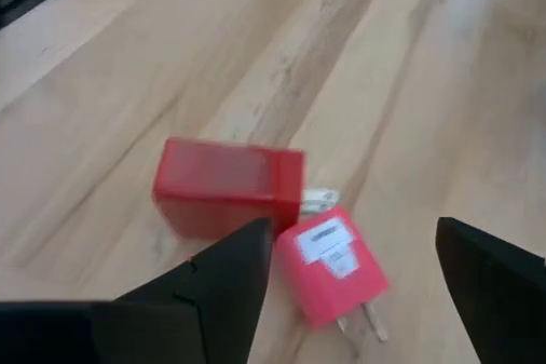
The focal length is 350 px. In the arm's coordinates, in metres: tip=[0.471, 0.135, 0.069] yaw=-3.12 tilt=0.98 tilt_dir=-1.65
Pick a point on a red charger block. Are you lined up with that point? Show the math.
Red charger block: at (226, 185)
Where the gripper would land, going straight down: (337, 260)
Gap right in the image ≈ -0.043 m
Gap up in the image ≈ 0.021 m
Image right, in the arm's axes = (cos(yaw), sin(yaw)) = (cos(-3.12), sin(-3.12)) = (-1.000, -0.022)
Image up, in the arm's axes = (-sin(yaw), cos(yaw)) = (0.022, -1.000)
Move = gap right × image right + gap up × image up = -0.043 × (-1.000, -0.022) + 0.021 × (0.022, -1.000) = (0.043, -0.020) m
Goal = tip + move = (0.471, 0.135) + (0.043, -0.020) = (0.514, 0.115) m
Distance to move = √(0.043² + (-0.020)²) = 0.047 m
Lined up (within 0.02 m)? 0.047 ≥ 0.02, so no
